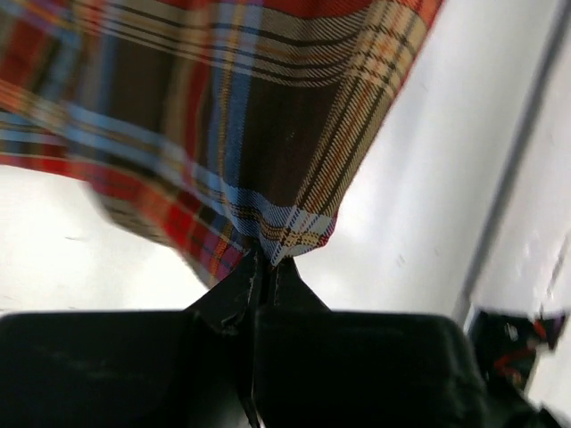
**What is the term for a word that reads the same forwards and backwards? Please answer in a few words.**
It is a palindrome

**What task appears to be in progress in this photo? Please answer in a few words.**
Gripping and lifting plaid fabric

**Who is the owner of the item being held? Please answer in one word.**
Unknown

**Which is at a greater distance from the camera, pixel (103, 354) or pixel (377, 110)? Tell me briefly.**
That would be pixel (377, 110).

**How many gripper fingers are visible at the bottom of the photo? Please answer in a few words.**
Two gripper fingers

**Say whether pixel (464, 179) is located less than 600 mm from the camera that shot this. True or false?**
True.

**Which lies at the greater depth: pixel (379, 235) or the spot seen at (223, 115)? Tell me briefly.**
The farther one is pixel (379, 235).

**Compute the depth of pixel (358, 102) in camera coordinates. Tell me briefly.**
Around 115 mm.

